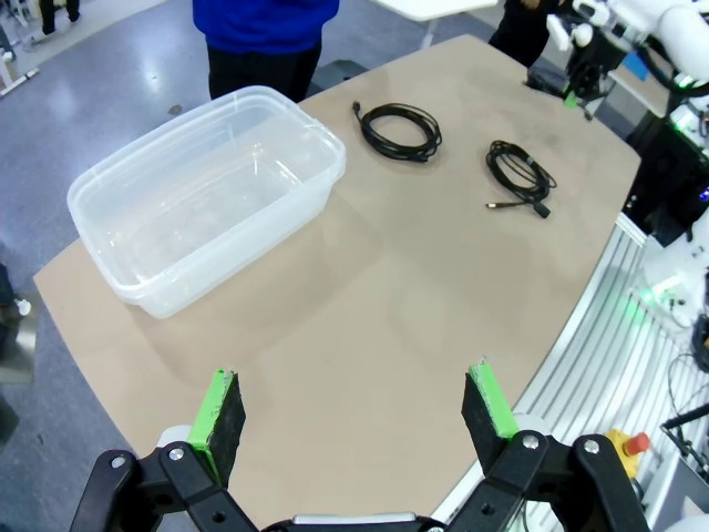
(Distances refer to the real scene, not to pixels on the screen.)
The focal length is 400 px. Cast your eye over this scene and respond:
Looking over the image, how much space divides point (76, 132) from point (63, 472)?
5.698ft

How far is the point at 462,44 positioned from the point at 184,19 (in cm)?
260.2

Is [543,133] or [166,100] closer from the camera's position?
[543,133]

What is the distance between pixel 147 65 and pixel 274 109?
2.272 metres

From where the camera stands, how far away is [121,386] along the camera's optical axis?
415mm

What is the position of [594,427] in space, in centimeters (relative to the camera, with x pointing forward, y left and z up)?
(62.4, -45.8, -29.2)

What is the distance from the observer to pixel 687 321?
738 mm

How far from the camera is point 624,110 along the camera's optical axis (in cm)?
280.2

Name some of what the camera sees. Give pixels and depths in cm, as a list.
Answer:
- tan table [377, 321]: 51.0 cm

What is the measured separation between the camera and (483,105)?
79.2cm

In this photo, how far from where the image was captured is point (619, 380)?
26.75 inches

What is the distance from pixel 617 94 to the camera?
2.797 metres

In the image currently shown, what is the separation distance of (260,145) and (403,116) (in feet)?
0.944

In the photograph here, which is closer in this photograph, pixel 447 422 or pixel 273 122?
pixel 447 422

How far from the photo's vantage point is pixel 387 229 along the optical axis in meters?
0.584

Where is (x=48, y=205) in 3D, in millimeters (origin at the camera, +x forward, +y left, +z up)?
(1511, 1459, 323)

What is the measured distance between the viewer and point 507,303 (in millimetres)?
555

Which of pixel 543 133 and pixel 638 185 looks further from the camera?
pixel 638 185
